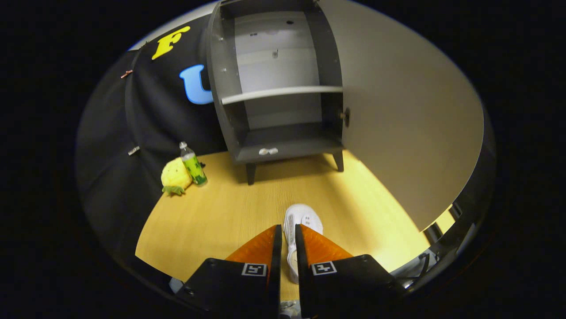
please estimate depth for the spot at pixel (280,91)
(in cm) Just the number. 32
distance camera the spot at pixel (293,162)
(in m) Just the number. 0.60
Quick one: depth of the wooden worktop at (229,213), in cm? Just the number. 40
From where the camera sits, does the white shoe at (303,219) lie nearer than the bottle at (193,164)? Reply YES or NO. YES
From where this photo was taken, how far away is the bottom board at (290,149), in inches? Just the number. 18
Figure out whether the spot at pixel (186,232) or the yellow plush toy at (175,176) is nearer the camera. spot at pixel (186,232)
